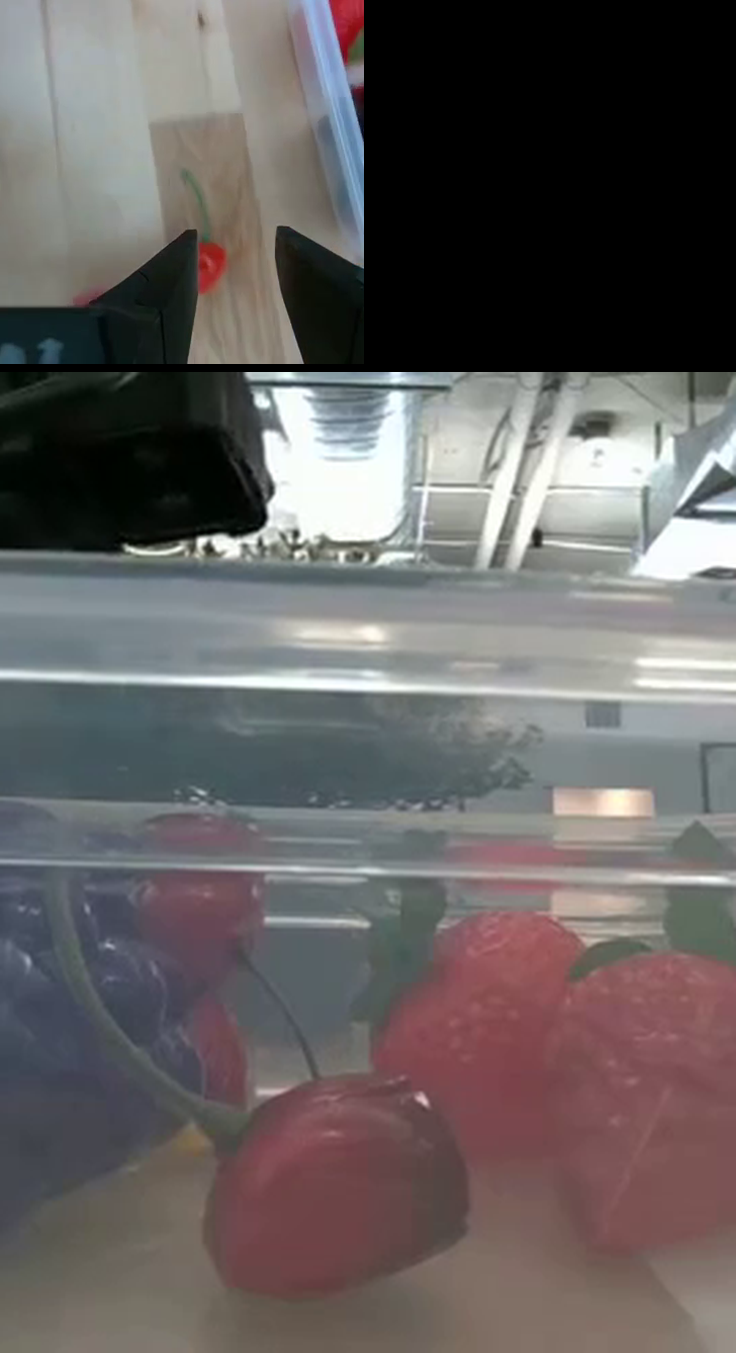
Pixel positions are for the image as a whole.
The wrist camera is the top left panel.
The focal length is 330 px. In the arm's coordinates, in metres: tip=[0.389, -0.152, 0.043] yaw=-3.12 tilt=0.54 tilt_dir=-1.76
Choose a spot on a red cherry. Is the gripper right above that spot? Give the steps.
Red cherry: at (209, 262)
Spot straight below the gripper: (219, 243)
Gap right in the picture ≈ -0.004 m
Gap up in the picture ≈ -0.008 m
Picture right, in the arm's axes = (cos(yaw), sin(yaw)) = (cos(-3.12), sin(-3.12)) = (-1.000, -0.022)
Picture up, in the arm's axes = (-sin(yaw), cos(yaw)) = (0.022, -1.000)
Move = gap right * picture right + gap up * picture up = -0.004 * (-1.000, -0.022) + (-0.008) * (0.022, -1.000) = (0.004, 0.008) m
Target = tip + move = (0.389, -0.152) + (0.004, 0.008) = (0.393, -0.144) m
Length of the move = sqrt(0.004^2 + 0.008^2) = 0.009 m
Lined up (within 0.02 m)? 0.009 < 0.02, so yes
